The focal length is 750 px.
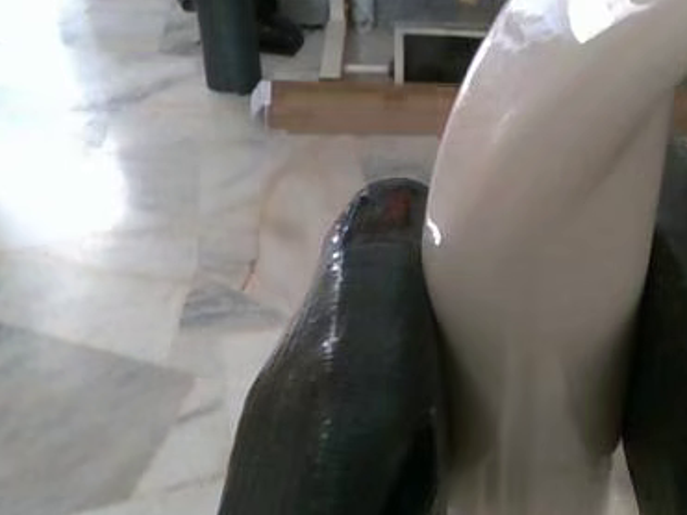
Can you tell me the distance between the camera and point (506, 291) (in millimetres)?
61

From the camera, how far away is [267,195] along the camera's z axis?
135.3 centimetres

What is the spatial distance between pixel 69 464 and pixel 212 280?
33.9 cm

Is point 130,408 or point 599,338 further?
point 130,408

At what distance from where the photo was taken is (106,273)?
3.949 feet

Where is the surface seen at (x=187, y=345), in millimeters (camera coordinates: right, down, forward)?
(-210, 119, 1076)

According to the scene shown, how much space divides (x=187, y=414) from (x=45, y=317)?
29.0 centimetres

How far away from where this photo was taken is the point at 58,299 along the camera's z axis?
1.160 meters

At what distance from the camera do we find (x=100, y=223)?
130.0 centimetres

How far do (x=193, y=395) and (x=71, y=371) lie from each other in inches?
6.84

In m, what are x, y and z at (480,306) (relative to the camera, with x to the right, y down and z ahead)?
(0.012, 0.004, 0.063)

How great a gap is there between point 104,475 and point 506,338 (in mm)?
944

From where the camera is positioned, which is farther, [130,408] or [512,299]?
[130,408]

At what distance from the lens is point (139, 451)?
3.118 ft

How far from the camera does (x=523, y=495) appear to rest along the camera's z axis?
8.1 cm

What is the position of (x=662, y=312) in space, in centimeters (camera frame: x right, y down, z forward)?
(2.8, 0.5, 6.3)

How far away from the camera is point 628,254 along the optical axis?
6.0 cm

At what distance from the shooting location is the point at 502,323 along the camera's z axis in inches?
2.50

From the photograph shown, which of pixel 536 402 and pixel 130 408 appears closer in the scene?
pixel 536 402

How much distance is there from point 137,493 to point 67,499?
0.257 ft

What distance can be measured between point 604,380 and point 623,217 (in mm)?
18
